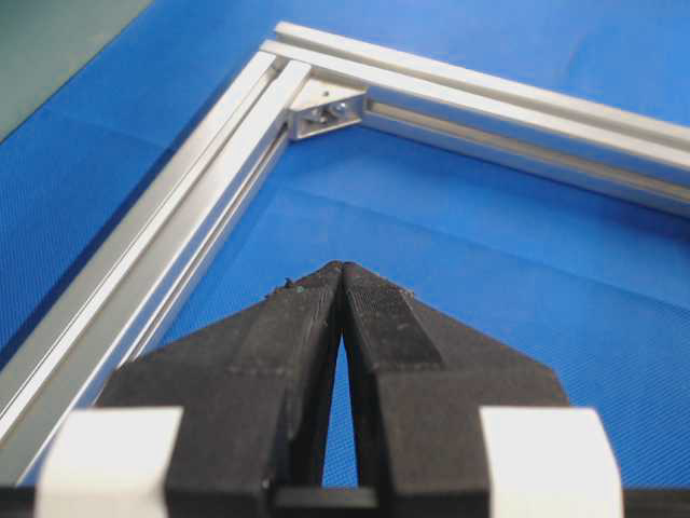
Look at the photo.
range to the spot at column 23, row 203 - 12.1 inches
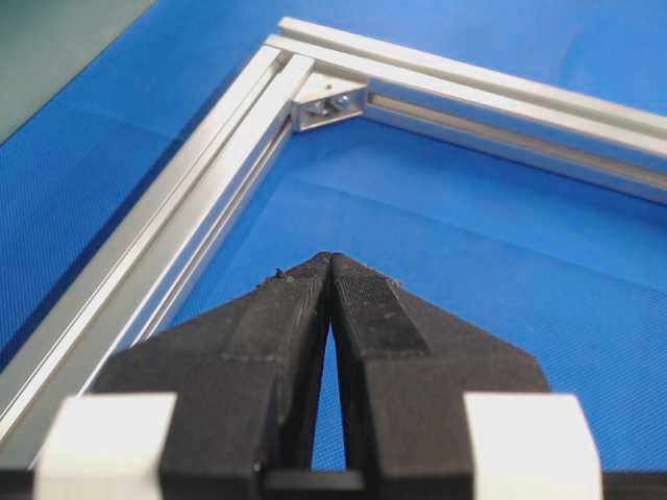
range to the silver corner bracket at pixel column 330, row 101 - 13.1 inches
